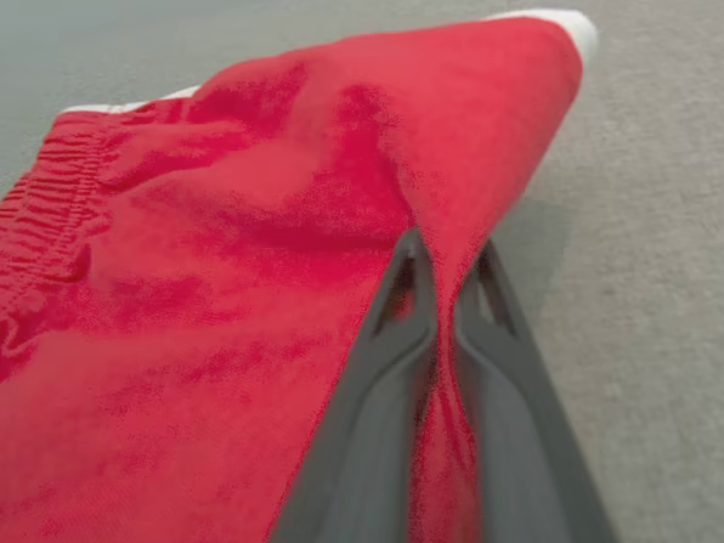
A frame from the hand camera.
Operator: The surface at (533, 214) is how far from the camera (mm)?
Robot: 172 millimetres.
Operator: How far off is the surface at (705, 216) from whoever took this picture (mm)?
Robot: 155 millimetres.
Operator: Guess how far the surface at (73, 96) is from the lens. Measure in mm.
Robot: 300 millimetres.
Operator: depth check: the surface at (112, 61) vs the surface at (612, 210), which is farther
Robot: The surface at (112, 61).
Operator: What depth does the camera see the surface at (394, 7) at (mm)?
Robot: 287 millimetres.
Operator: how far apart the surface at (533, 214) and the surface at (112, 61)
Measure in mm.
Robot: 254 millimetres.
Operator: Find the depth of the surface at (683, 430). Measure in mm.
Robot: 126 millimetres.
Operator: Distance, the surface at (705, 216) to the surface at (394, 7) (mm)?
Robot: 194 millimetres.
